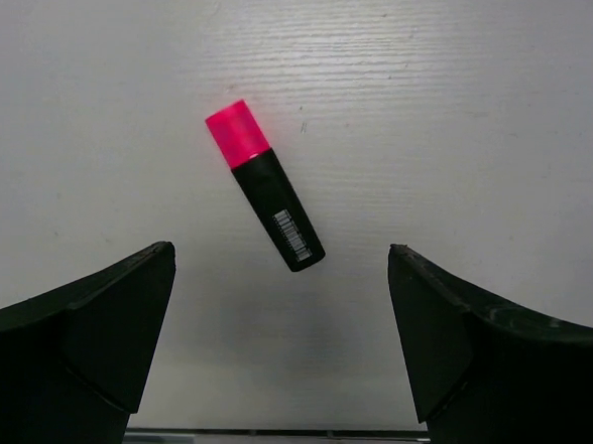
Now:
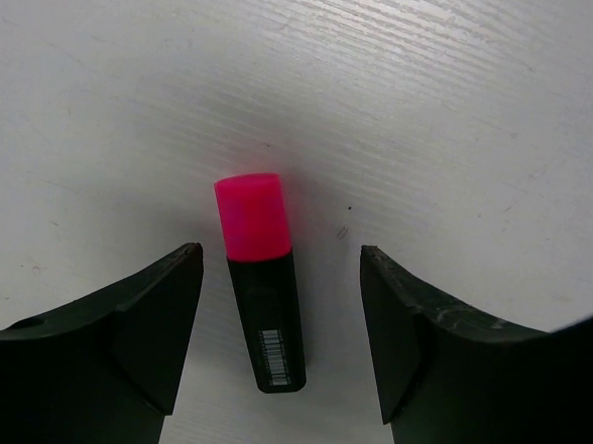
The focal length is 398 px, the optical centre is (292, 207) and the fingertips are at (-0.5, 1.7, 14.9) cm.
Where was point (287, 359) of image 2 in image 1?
[302, 233]
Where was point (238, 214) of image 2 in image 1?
[225, 132]
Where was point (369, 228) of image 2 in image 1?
[320, 117]
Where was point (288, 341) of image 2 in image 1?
[296, 217]
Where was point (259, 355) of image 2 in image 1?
[280, 237]
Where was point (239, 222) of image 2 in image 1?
[228, 137]
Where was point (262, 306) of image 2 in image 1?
[266, 193]
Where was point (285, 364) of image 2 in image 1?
[302, 238]
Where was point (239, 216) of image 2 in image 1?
[227, 133]
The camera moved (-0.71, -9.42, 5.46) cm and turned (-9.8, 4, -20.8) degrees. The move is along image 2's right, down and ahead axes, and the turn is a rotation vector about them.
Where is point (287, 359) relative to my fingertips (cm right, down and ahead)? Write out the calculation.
Match in image 1: (302, 233)
Lens distortion: small
With the camera's turn undone = (302, 233) rotated by (9.8, -4, 20.8) degrees = (277, 163)
Shift in y = 163 - 359 = -196 px
Pixels from centre = 163 - 207 = -44 px
Depth = (focal length * move down - pixels from centre * move ahead) / shift = (398 * (-9.42) - (-44) * 5.46) / (-196) = (-3749.16 - (-240.24)) / (-196) = -3508.92 / (-196) = 17.9 cm
Right of the camera = (x - centre x) * depth / focal length = (287 - 292) * 17.9 / 398 = -0.2 cm
Down from the camera = (y - centre y) * depth / focal length = (359 - 207) * 17.9 / 398 = 6.8 cm
Offset = (right, down, depth) - fingertips = (-0.2, 6.8, 17.9) - (-0.5, 1.7, 14.9) = (0.3, 5.1, 3.0) cm
Between the fingers? no
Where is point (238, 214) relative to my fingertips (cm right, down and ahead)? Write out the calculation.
Match in image 1: (225, 132)
Lens distortion: small
With the camera's turn undone = (225, 132) rotated by (9.8, -4, 20.8) degrees = (238, 33)
Shift in y = 33 - 214 = -181 px
Pixels from centre = 33 - 207 = -174 px
Depth = (focal length * move down - pixels from centre * move ahead) / shift = (398 * (-9.42) - (-174) * 5.46) / (-181) = (-3749.16 - (-950.04)) / (-181) = -2799.12 / (-181) = 15.5 cm
Right of the camera = (x - centre x) * depth / focal length = (238 - 292) * 15.5 / 398 = -2.1 cm
Down from the camera = (y - centre y) * depth / focal length = (214 - 207) * 15.5 / 398 = 0.3 cm
Offset = (right, down, depth) - fingertips = (-2.1, 0.3, 15.5) - (-0.5, 1.7, 14.9) = (-1.6, -1.4, 0.6) cm
Between the fingers? maybe
